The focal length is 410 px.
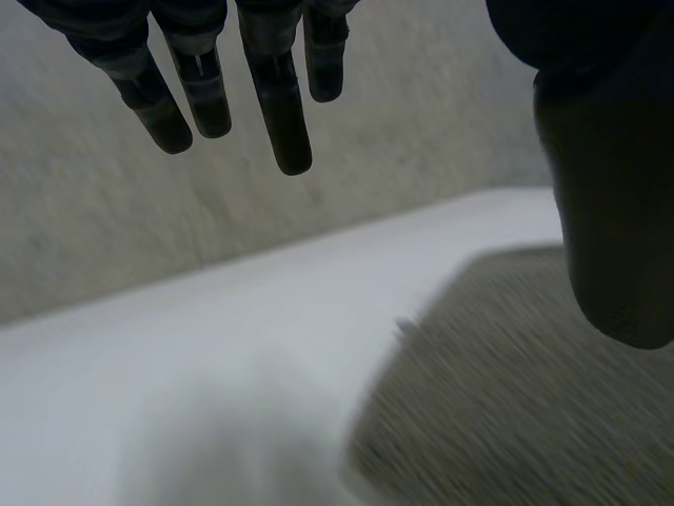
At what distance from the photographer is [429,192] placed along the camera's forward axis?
855 millimetres

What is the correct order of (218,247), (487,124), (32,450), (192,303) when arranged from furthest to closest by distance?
(487,124)
(218,247)
(192,303)
(32,450)

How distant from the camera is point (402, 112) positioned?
0.796 m

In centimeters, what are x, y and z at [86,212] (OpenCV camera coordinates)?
(-34.7, -6.1, 56.6)

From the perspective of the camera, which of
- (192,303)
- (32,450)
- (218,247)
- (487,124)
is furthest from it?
(487,124)

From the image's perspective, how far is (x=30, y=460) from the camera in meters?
0.284

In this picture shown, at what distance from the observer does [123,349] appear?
40.9 cm

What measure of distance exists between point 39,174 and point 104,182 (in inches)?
2.95

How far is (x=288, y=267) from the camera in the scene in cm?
59.2

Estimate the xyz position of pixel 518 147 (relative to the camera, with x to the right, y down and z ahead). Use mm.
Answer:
(424, -257, 966)

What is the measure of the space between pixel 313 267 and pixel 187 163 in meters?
0.250

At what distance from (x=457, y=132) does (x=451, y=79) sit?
0.347ft

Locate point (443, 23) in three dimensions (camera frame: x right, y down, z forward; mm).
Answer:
(209, -461, 812)

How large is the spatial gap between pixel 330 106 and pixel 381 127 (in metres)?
0.113

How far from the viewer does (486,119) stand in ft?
2.964

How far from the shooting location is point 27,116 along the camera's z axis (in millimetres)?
521

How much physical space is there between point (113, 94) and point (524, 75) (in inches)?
33.62

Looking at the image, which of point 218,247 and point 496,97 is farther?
point 496,97

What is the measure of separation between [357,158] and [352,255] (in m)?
0.231

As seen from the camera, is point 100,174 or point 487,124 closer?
point 100,174

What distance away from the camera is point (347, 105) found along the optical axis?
0.736m

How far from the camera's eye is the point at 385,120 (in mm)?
780
